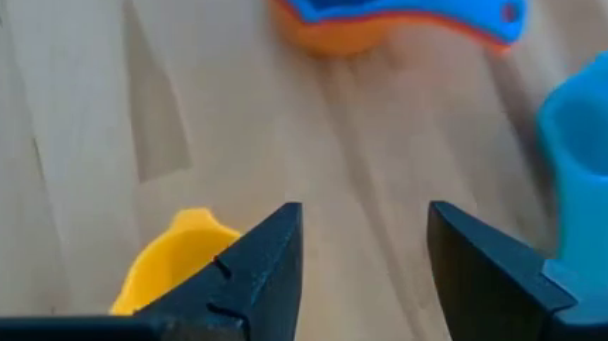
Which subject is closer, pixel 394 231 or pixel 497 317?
pixel 497 317

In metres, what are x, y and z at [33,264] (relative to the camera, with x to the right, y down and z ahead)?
(-0.148, 0.051, 0.261)

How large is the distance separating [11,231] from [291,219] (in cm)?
23.3

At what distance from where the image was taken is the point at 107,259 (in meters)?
0.26

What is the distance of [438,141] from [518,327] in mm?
205

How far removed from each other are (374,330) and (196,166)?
133 mm

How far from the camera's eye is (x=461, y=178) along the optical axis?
25.9 centimetres

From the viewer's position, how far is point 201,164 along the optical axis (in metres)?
0.27

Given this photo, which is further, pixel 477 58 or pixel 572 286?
pixel 477 58

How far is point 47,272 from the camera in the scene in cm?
26.0

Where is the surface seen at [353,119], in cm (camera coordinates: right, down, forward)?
(2.9, -3.0, 26.5)

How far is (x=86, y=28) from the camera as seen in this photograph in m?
0.28

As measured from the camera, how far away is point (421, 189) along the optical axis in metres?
0.26

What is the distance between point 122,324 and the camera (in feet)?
0.12

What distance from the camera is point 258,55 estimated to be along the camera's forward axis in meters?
0.27

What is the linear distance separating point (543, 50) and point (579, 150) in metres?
0.07

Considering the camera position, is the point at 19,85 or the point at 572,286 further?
the point at 19,85

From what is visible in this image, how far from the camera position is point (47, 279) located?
259mm

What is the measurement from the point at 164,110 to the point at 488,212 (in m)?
0.20

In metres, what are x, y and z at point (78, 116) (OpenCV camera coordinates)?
(-0.130, -0.032, 0.270)

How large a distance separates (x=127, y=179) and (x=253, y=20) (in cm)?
11.8
